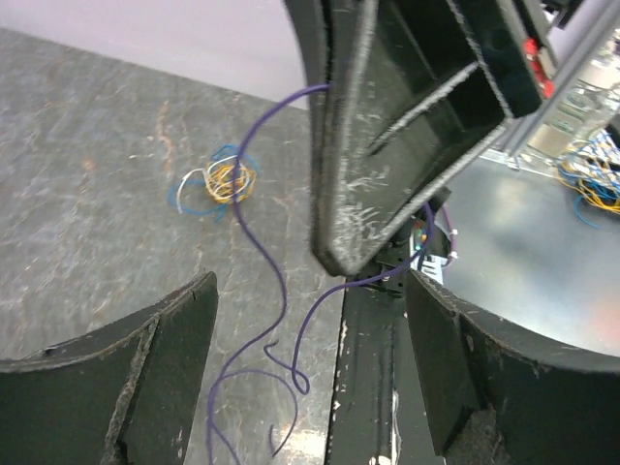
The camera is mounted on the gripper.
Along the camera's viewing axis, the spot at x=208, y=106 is 64.2 centimetres out.
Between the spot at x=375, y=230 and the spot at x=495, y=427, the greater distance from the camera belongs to the spot at x=375, y=230.
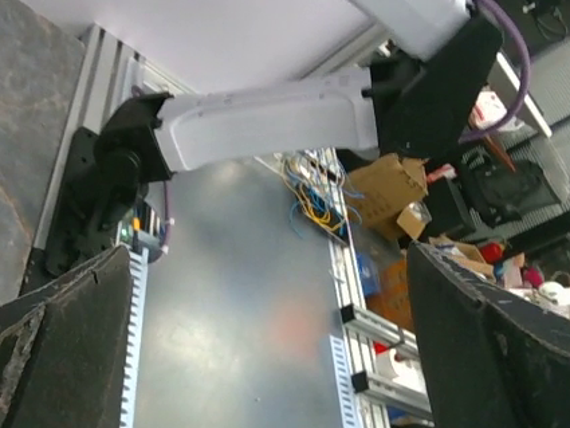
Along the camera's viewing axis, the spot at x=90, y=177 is 52.0 centimetres out.
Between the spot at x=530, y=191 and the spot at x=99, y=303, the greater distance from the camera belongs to the spot at x=530, y=191.
